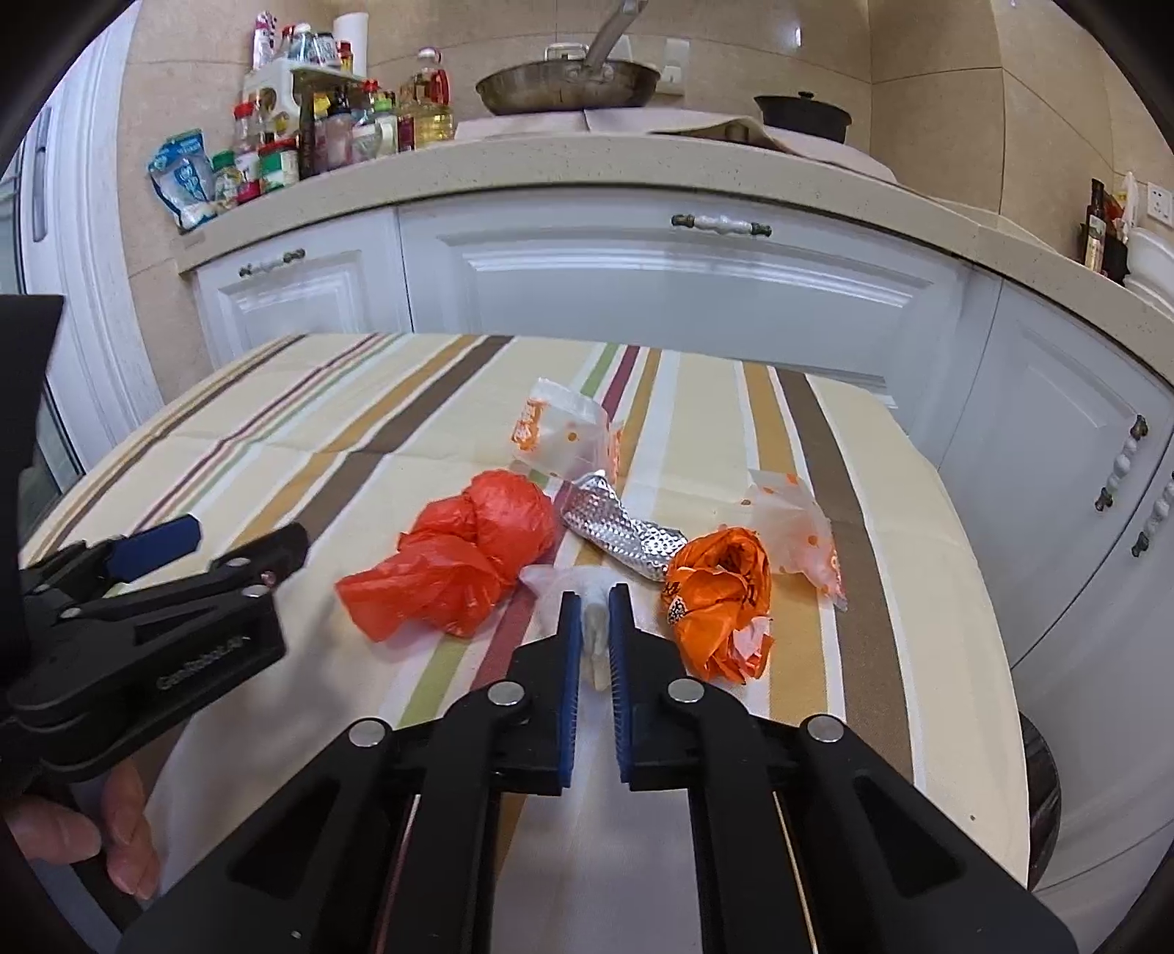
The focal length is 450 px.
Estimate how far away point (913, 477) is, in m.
0.255
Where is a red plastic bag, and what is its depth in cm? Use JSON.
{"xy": [467, 548], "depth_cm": 15.4}
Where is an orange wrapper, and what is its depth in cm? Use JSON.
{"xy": [715, 597], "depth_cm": 14.7}
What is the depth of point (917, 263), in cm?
44.0
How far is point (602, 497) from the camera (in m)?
0.201
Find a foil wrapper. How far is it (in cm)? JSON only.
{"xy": [593, 511], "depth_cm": 20.3}
